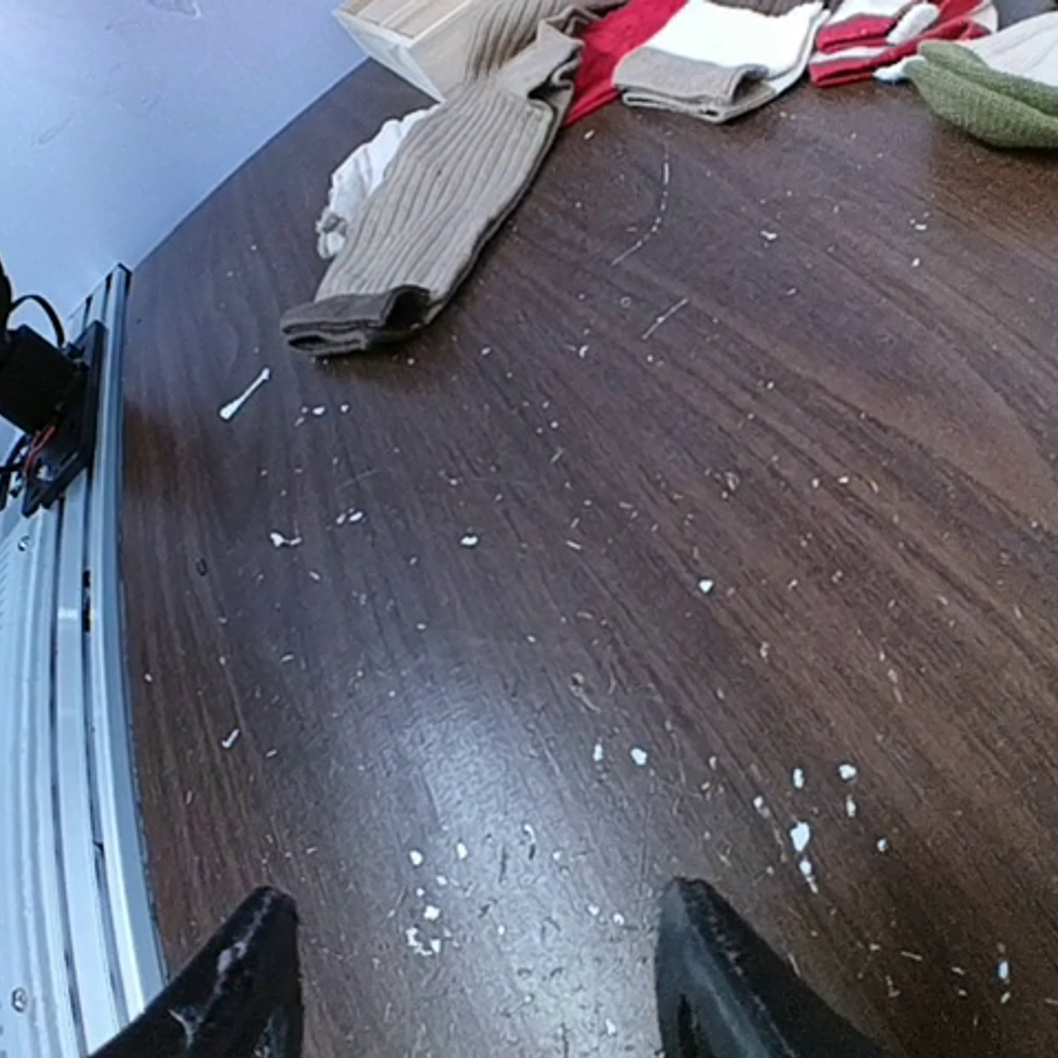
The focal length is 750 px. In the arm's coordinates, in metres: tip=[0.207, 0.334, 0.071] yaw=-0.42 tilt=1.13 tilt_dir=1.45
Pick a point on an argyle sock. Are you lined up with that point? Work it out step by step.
Argyle sock: at (724, 56)
Going straight down, the gripper lands at: (635, 942)
Offset right in the picture ≈ 0.098 m
Offset up in the picture ≈ 0.292 m
Picture right, in the arm's axes = (cos(yaw), sin(yaw)) = (cos(-0.42), sin(-0.42)) = (0.913, -0.408)
Picture up, in the arm's axes = (-sin(yaw), cos(yaw)) = (0.408, 0.913)
Move = offset right × picture right + offset up × picture up = 0.098 × (0.913, -0.408) + 0.292 × (0.408, 0.913) = (0.209, 0.227) m
New position = tip + move = (0.207, 0.334) + (0.209, 0.227) = (0.416, 0.561) m
Distance to move = √(0.209² + 0.227²) = 0.309 m
Lined up (within 0.02 m)? 0.309 ≥ 0.02, so no
